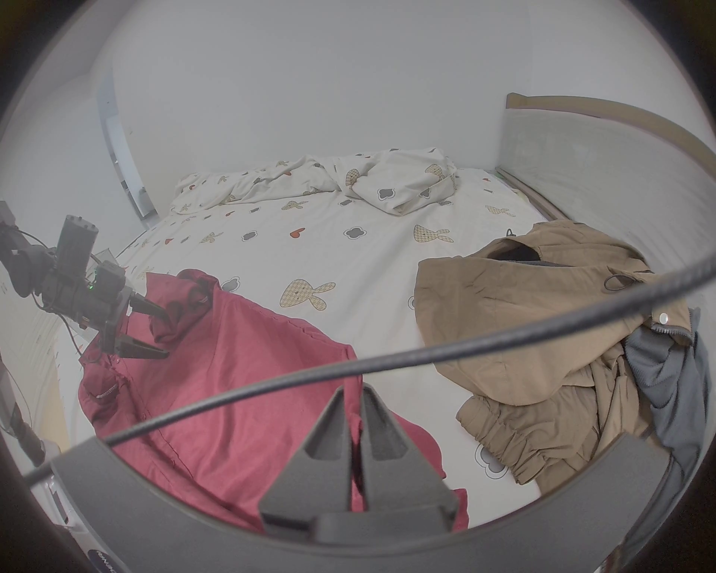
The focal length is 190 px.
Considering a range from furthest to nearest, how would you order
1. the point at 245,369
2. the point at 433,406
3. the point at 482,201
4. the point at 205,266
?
1. the point at 482,201
2. the point at 205,266
3. the point at 245,369
4. the point at 433,406

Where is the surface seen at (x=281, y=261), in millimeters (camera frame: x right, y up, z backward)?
(-145, 51, -355)

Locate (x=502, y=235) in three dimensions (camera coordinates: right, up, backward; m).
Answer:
(0.317, 0.115, -0.353)

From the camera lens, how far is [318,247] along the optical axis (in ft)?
1.23

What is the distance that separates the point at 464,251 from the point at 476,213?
7.61 inches

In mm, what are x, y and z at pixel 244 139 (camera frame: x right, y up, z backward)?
(-652, 862, -852)

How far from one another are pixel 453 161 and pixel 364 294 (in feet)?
3.11

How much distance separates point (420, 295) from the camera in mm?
241

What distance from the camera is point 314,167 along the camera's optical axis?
651 mm

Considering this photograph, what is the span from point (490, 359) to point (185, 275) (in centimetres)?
42.1

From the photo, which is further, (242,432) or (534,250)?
(534,250)

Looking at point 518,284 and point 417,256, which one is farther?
point 417,256

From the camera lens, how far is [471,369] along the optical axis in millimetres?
154

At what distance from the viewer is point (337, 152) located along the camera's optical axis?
0.85 metres

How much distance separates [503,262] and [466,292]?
58 mm

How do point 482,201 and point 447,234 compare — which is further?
point 482,201

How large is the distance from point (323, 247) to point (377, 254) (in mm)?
111

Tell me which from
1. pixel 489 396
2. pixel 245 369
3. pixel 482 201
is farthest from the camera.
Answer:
pixel 482 201

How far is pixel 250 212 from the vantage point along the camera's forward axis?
23.41 inches

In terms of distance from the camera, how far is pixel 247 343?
0.22 m

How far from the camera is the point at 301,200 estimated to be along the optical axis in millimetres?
595

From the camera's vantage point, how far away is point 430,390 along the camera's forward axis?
172mm

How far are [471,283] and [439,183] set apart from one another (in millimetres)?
408
